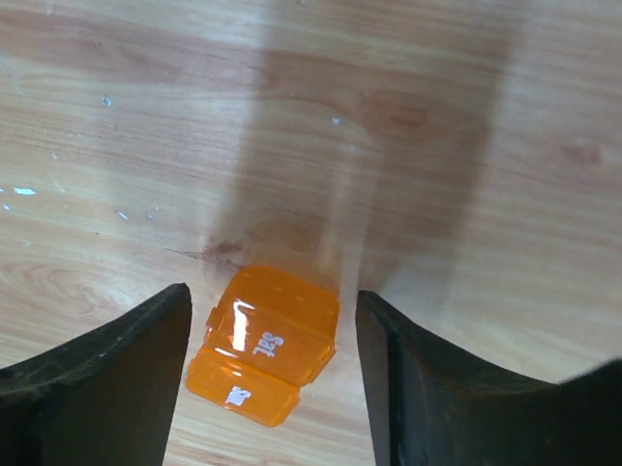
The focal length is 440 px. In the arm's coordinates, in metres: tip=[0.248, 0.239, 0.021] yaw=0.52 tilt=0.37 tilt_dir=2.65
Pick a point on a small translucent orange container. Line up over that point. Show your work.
Small translucent orange container: at (267, 350)
Where the gripper would land: (271, 295)
Offset right in the picture ≈ 0.003 m
Offset up in the picture ≈ -0.009 m
Picture right, in the arm's axes = (cos(yaw), sin(yaw)) = (cos(0.52), sin(0.52)) = (0.868, 0.497)
Picture up, in the arm's axes = (-sin(yaw), cos(yaw)) = (-0.497, 0.868)
Move = offset right × picture right + offset up × picture up = 0.003 × (0.868, 0.497) + (-0.009) × (-0.497, 0.868) = (0.007, -0.006) m
Target = tip + move = (0.248, 0.239) + (0.007, -0.006) = (0.255, 0.233) m
Length of the move = √(0.007² + (-0.006)²) = 0.009 m
Already lined up (within 0.02 m)? 0.009 < 0.02, so yes
